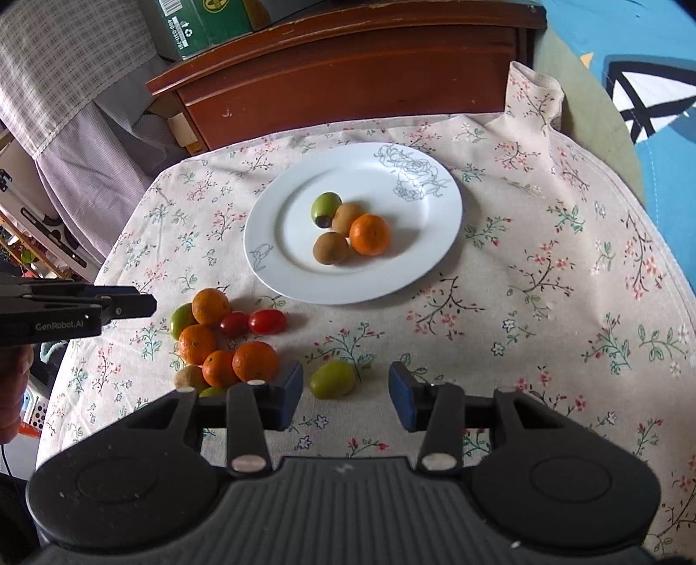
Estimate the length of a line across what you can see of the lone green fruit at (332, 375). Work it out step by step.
Real span ~ 2.5 cm
Endpoints: (331, 361), (334, 399)
Span in pixels = sqrt((334 - 331)**2 + (399 - 361)**2) = 38 px
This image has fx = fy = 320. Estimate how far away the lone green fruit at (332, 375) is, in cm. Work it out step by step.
Distance from the camera = focal length * real span / span in pixels = 320 * 2.5 / 38 = 21.1 cm
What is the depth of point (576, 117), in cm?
19.9
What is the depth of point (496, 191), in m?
0.27
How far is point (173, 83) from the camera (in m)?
0.31
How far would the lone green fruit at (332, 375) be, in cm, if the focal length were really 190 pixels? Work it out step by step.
Distance from the camera = focal length * real span / span in pixels = 190 * 2.5 / 38 = 12.5 cm
